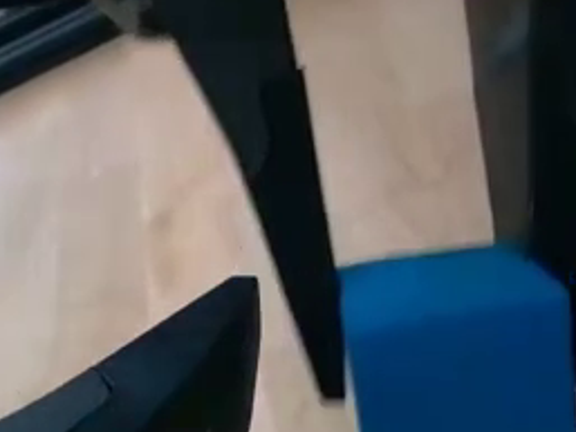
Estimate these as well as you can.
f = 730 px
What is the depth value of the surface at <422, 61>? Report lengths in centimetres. Approximately 35.0 cm.
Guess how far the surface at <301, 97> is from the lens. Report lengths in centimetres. Approximately 10.6 cm.
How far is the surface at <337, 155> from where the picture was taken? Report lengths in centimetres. Approximately 33.4 cm.
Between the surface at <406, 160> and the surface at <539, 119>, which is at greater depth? The surface at <406, 160>.
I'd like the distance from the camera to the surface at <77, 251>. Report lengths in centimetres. Approximately 36.9 cm.
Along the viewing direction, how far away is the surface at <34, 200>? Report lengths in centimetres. Approximately 41.3 cm.
